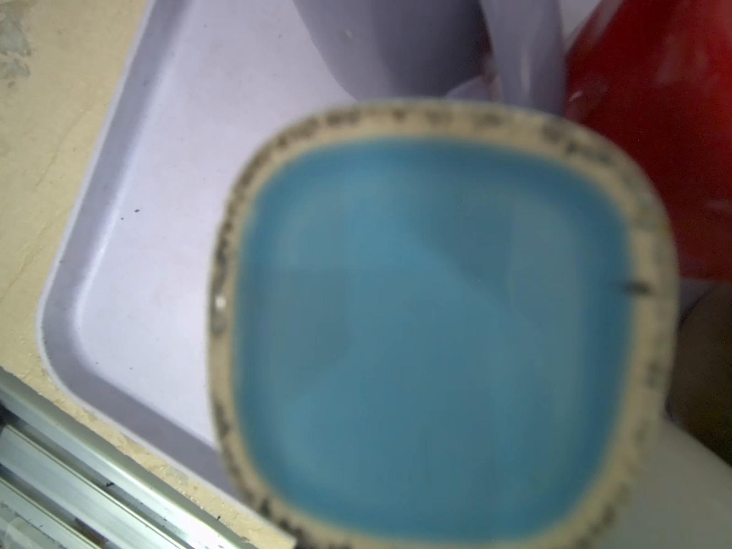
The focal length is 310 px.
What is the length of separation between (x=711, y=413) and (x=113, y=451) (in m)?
0.263

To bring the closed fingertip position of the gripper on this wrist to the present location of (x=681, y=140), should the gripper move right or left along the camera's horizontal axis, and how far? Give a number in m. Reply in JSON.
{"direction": "right", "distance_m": 0.051}

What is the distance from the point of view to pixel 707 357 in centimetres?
9.9

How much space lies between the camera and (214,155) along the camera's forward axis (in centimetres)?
14.4

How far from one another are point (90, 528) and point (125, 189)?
6.89 inches

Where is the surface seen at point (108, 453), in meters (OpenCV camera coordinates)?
(-0.137, 0.089, 0.174)

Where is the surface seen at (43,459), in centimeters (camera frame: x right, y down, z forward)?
(-17.6, 9.5, 18.0)

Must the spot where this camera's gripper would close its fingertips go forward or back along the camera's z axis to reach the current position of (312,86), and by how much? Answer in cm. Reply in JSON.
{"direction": "forward", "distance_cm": 3.9}

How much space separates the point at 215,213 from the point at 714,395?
19.9 centimetres

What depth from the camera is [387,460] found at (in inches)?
2.31

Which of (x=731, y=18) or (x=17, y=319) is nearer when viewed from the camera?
(x=731, y=18)

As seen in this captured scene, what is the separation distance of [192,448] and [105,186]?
0.121 meters

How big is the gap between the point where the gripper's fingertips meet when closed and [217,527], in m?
0.133

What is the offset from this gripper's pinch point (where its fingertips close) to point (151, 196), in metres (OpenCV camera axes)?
(-0.104, -0.084, 0.055)

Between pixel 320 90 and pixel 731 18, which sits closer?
pixel 731 18

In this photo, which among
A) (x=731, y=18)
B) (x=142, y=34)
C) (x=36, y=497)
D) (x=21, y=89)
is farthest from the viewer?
(x=36, y=497)

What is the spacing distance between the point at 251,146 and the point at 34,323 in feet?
0.483

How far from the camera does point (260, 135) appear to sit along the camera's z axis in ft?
0.457

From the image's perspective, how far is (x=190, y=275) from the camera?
151 millimetres

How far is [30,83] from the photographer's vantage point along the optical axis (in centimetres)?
15.8

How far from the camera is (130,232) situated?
153mm

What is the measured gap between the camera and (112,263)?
0.156 m

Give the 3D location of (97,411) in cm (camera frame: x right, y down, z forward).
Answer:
(-12.5, 6.0, 15.2)

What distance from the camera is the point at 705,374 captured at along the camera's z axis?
0.322 ft

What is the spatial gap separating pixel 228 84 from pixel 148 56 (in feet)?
0.112

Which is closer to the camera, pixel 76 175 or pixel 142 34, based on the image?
pixel 142 34

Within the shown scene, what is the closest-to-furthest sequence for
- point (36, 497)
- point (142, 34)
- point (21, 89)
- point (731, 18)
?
point (731, 18)
point (142, 34)
point (21, 89)
point (36, 497)
